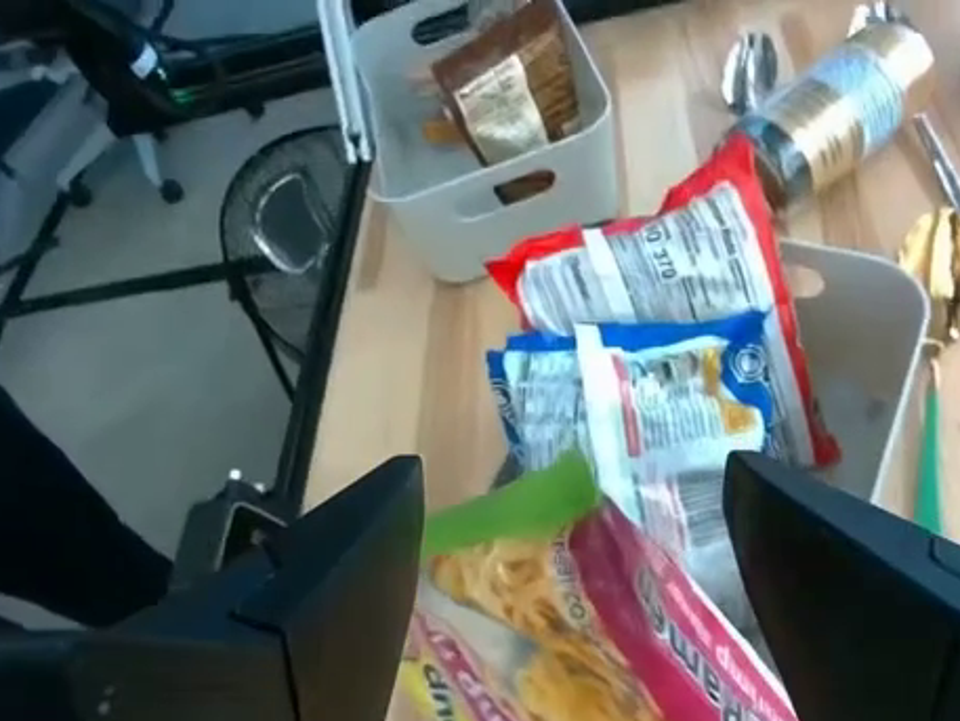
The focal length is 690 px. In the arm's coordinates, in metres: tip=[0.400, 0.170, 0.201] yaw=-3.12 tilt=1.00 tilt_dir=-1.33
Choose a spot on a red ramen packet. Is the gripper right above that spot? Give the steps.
Red ramen packet: pixel (683, 263)
Going straight down, the gripper lands at: (673, 625)
Error right in the picture ≈ 0.018 m
Error up in the picture ≈ 0.132 m
Picture right, in the arm's axes = (cos(yaw), sin(yaw)) = (cos(-3.12), sin(-3.12)) = (-1.000, -0.022)
Picture up, in the arm's axes = (-sin(yaw), cos(yaw)) = (0.022, -1.000)
Move = error right × picture right + error up × picture up = 0.018 × (-1.000, -0.022) + 0.132 × (0.022, -1.000) = (-0.015, -0.132) m
Target = tip + move = (0.400, 0.170) + (-0.015, -0.132) = (0.385, 0.038) m
Distance to move = √((-0.015)² + (-0.132)²) = 0.133 m
Lined up (within 0.02 m)? 0.133 ≥ 0.02, so no
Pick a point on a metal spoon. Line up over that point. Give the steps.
Metal spoon: pixel (753, 59)
Going straight down, the gripper lands at: (673, 625)
Error right in the picture ≈ 0.081 m
Error up in the picture ≈ 0.362 m
Picture right, in the arm's axes = (cos(yaw), sin(yaw)) = (cos(-3.12), sin(-3.12)) = (-1.000, -0.022)
Picture up, in the arm's axes = (-sin(yaw), cos(yaw)) = (0.022, -1.000)
Move = error right × picture right + error up × picture up = 0.081 × (-1.000, -0.022) + 0.362 × (0.022, -1.000) = (-0.073, -0.364) m
Target = tip + move = (0.400, 0.170) + (-0.073, -0.364) = (0.327, -0.194) m
Distance to move = √((-0.073)² + (-0.364)²) = 0.371 m
Already lined up (within 0.02 m)? 0.371 ≥ 0.02, so no
